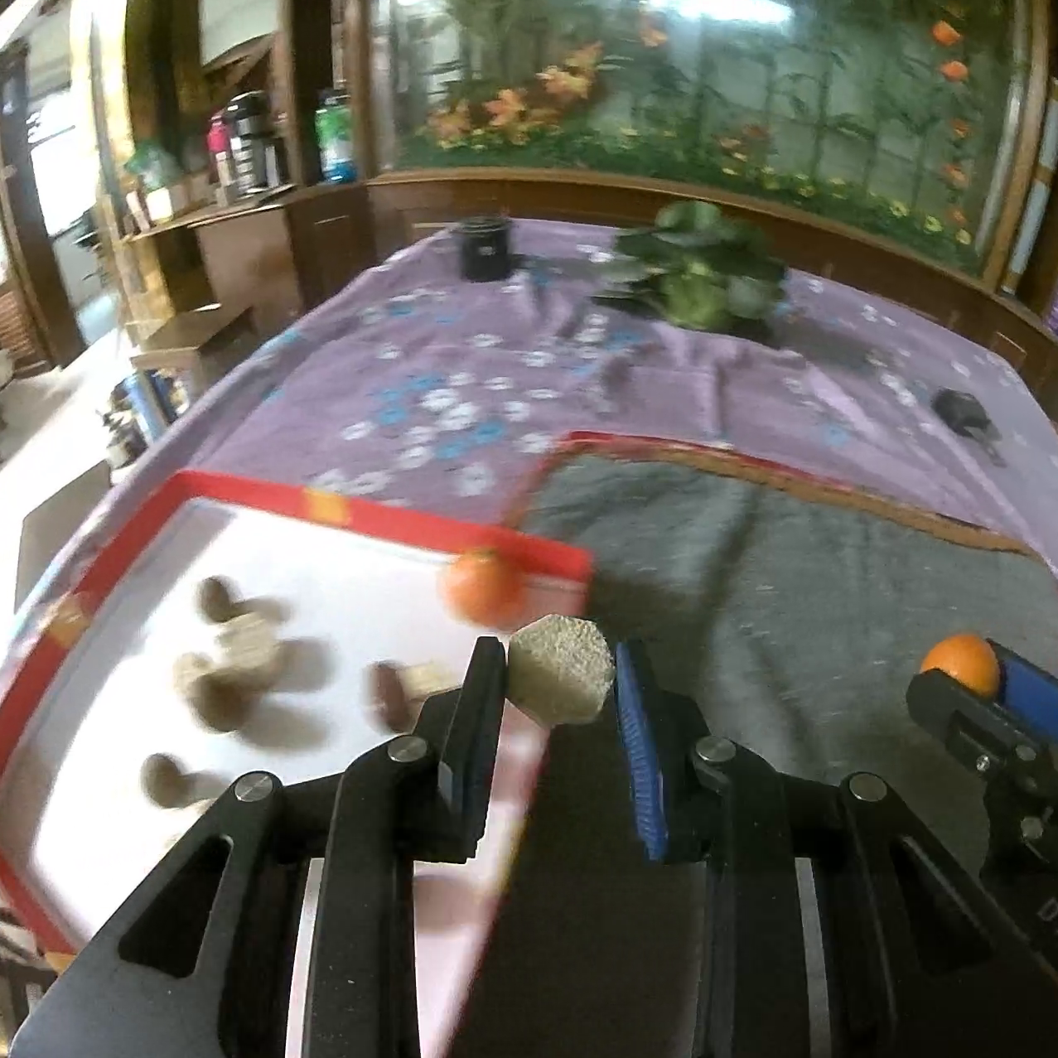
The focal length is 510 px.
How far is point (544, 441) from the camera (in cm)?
31.2
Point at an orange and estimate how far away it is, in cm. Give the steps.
Pixel: (482, 585)
Endpoints: (439, 578), (524, 595)
Apparent size = √((524 − 439)² + (595 − 578)²) = 87 px
Physical size ≈ 3.6 cm
Depth = focal length × physical size / apparent size = 510 × 3.6 / 87 = 21.1 cm
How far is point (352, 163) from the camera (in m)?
1.077
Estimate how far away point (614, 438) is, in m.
0.302
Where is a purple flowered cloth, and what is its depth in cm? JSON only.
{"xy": [427, 390], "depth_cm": 34.9}
